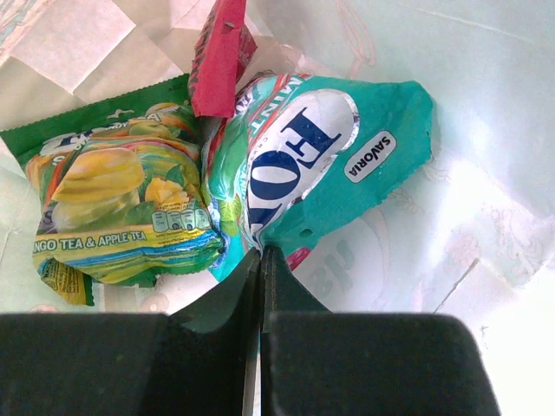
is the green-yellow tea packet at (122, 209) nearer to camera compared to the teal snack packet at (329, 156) no
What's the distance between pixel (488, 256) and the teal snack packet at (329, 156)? approx. 115 millimeters
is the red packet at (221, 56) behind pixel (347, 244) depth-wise no
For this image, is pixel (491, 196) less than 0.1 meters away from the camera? no
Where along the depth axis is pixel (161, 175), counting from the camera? approx. 184 millimeters
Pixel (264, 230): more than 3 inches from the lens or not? yes
